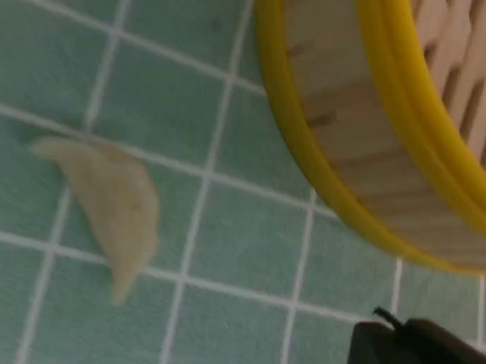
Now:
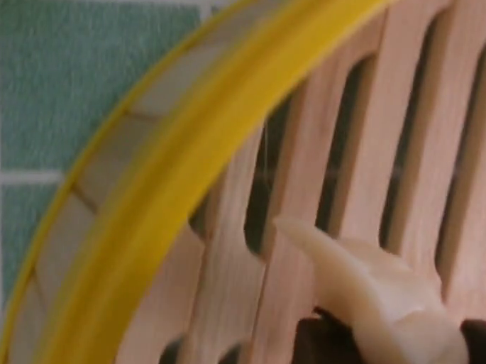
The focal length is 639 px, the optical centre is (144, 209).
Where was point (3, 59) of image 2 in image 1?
out of view
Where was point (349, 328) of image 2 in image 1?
on the gripper
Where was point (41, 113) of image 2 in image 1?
out of view
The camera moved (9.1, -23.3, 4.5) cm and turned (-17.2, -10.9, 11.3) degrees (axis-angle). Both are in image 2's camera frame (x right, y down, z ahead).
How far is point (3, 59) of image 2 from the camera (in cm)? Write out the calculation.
Same point in image 1: out of view, so can't triangulate
Depth by eye ≈ 14.4 cm
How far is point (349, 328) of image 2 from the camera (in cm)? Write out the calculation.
Same point in image 1: it moves with the camera, so can't triangulate
Depth by eye ≈ 11.5 cm
